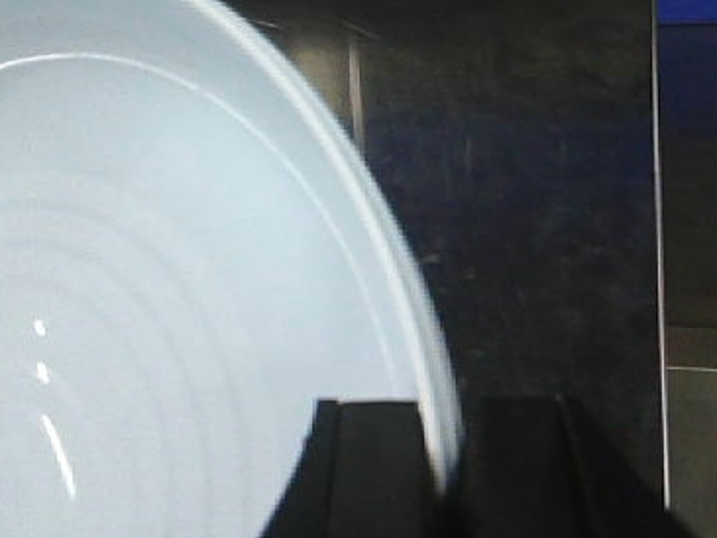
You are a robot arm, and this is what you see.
Guess how far the plates at (x=73, y=352) is from the lens. Tell me briefly.
Answer:
About 198 millimeters.
The spot at (x=433, y=374) closer than the spot at (x=48, y=277)? Write 1 for yes and 0 for no.
Answer:
1
Depth reading at the spot at (x=99, y=403)? Answer in a sentence.
Answer:
I'd estimate 195 millimeters.
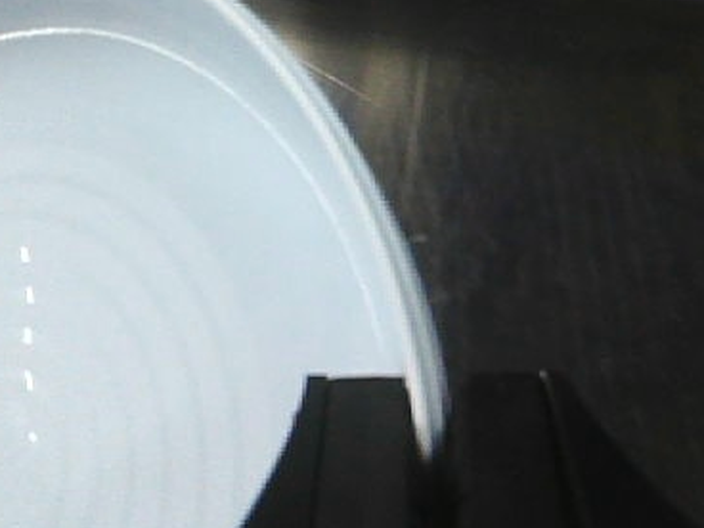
Guess how far the spot at (x=316, y=484) is from the lens. Tell me briefly.
Answer:
About 98 millimeters.
The plates at (x=71, y=312) closer than the dark steel table at (x=626, y=234)? Write 1 for yes and 0 for no.
Answer:
1
Depth reading at the spot at (x=506, y=140)? Answer in a sentence.
Answer:
I'd estimate 356 millimeters.
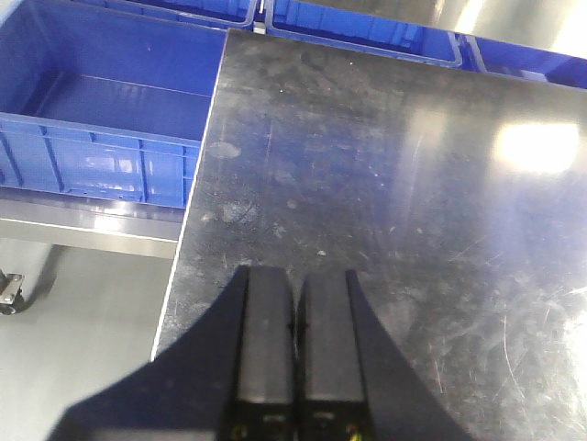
Guess how far the dark table at (x=385, y=184) is from the lens. Tell me briefly.
Answer:
About 349 millimeters.
The spot at (x=360, y=107) closer than the spot at (x=391, y=295)? Write 1 for yes and 0 for no.
Answer:
0
Depth reading at the spot at (x=152, y=96)? Answer in a sentence.
Answer:
I'd estimate 889 millimeters.
